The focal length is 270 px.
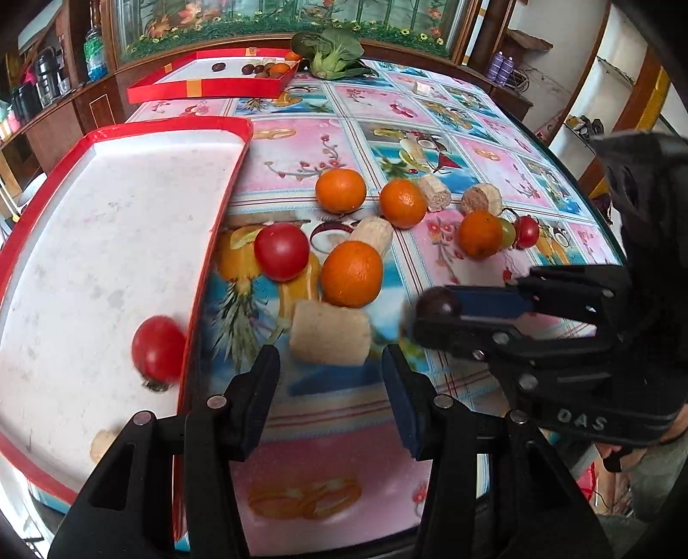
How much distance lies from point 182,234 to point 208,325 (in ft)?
0.221

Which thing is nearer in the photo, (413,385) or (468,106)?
(413,385)

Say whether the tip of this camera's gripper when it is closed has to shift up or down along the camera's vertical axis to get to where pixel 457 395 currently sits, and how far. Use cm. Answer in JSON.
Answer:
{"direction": "down", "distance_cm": 3.0}

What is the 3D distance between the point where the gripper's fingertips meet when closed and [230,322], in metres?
0.057

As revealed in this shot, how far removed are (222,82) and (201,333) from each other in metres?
0.333

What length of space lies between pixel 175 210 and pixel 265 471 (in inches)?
6.91

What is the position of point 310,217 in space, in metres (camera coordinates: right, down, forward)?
(-0.014, -0.045, 0.183)

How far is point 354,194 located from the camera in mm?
169

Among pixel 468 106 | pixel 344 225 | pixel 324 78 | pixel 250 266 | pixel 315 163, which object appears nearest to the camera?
pixel 250 266

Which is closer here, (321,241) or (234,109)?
(321,241)

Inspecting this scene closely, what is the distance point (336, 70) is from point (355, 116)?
168 mm

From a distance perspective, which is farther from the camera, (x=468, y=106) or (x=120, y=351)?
(x=468, y=106)

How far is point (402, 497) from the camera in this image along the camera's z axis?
0.096 m

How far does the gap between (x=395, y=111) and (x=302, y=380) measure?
36.2 centimetres

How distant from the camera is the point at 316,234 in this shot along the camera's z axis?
0.176 m

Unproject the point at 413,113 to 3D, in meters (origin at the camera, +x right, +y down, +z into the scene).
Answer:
(0.121, -0.246, 0.318)

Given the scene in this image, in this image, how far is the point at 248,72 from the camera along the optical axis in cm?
32.5

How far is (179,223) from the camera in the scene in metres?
0.159

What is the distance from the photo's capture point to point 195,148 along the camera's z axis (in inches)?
8.05

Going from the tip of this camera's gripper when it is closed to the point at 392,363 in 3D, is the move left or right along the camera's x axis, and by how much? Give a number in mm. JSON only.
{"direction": "right", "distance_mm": 25}

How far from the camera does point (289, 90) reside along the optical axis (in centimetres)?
31.5

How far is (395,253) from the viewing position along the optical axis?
17.6cm

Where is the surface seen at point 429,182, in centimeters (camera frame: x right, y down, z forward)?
(7.9, -8.0, 19.2)

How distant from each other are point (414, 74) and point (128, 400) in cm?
73.1

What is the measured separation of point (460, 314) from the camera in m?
0.137

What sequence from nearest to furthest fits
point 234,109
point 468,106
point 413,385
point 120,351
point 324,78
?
point 413,385 → point 120,351 → point 234,109 → point 324,78 → point 468,106

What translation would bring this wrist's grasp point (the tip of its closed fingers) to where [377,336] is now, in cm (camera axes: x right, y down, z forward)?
(2.6, -0.4, 1.3)
